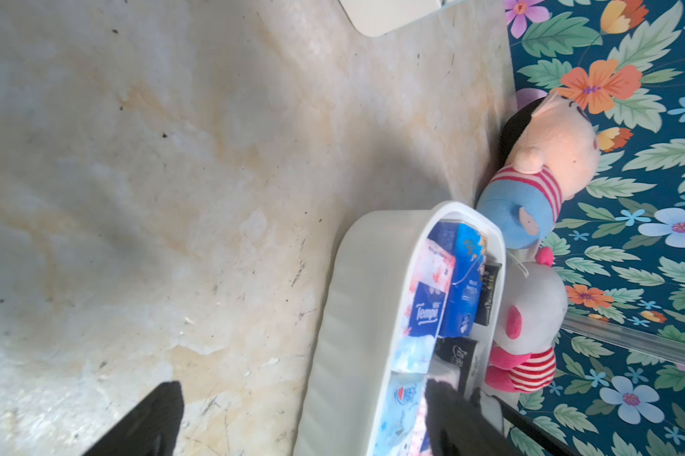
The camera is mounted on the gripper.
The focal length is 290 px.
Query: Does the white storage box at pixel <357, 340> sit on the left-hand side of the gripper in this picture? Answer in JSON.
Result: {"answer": false}
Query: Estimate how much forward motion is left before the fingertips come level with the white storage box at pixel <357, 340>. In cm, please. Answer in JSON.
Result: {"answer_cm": 5}
